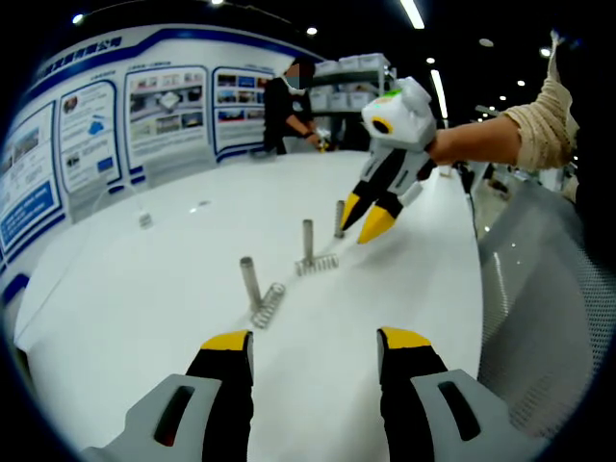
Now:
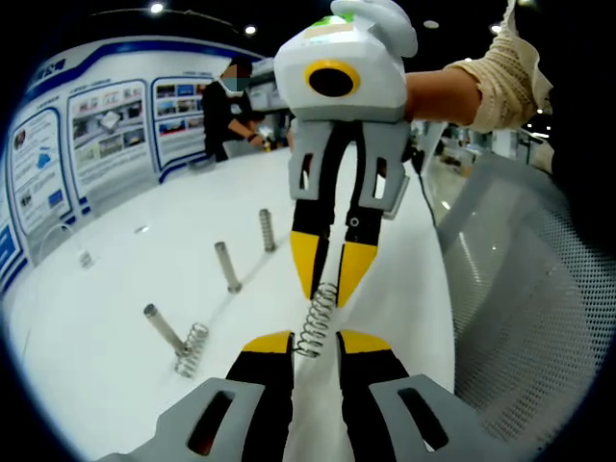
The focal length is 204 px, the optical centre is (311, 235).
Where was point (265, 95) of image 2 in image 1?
[324, 97]
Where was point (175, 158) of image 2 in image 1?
[232, 145]
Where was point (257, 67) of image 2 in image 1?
[319, 69]
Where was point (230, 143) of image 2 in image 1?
[290, 139]
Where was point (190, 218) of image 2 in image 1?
[257, 200]
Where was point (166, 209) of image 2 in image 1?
[231, 189]
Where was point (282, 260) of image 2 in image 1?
[349, 247]
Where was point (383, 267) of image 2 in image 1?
[432, 265]
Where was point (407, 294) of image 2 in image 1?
[449, 288]
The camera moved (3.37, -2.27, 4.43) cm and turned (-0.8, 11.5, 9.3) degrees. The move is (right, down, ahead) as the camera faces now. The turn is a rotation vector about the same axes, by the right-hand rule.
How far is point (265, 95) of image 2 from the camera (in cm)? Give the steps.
In image 1: (324, 97)
Lens distortion: too large to triangulate
Depth ≈ 220.4 cm
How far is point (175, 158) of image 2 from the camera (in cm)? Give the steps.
In image 1: (232, 145)
Lens distortion: too large to triangulate
Depth ≈ 181.3 cm
